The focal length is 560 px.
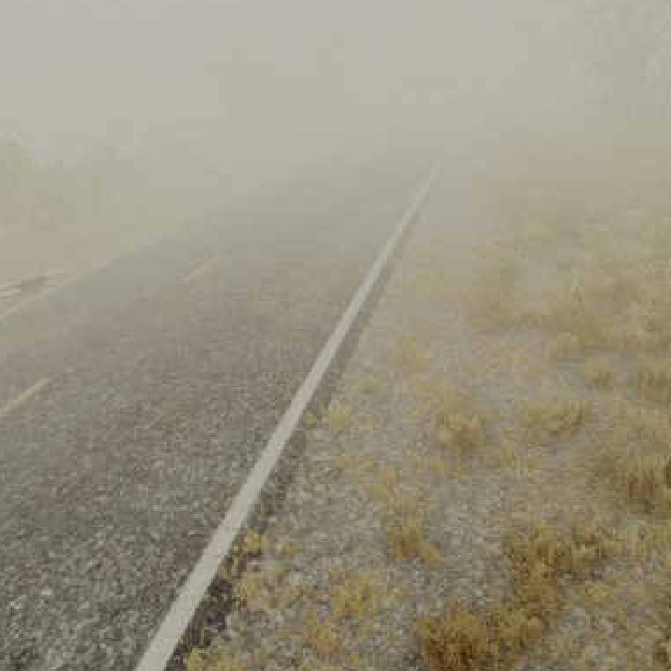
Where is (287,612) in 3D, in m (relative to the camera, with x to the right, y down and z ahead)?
(-0.34, 1.90, 3.74)

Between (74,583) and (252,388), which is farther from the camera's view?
(252,388)

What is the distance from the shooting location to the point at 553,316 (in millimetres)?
7505

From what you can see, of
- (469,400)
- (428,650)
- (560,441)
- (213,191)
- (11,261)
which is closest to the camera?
(428,650)

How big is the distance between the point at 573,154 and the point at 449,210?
669 centimetres

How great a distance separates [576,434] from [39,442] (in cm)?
537

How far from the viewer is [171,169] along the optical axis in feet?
103

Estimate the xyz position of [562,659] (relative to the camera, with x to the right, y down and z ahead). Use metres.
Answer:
(1.30, 1.89, 3.32)

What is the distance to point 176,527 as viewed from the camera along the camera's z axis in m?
4.37

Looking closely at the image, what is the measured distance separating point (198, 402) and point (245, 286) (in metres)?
4.13

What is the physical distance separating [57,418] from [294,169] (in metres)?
21.3

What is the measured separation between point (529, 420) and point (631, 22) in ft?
64.4

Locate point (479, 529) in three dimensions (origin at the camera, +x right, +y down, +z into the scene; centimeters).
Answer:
(107, 149, 435)

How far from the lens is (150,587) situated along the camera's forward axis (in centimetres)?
381

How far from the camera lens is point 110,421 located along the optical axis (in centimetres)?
596

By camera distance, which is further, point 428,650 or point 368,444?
point 368,444

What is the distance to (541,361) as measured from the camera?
652cm

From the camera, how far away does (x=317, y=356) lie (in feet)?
23.5

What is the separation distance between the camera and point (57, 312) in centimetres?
1012

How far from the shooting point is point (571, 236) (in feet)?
36.4

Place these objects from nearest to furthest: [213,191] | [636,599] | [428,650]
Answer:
[428,650] < [636,599] < [213,191]

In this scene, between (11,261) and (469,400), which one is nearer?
(469,400)
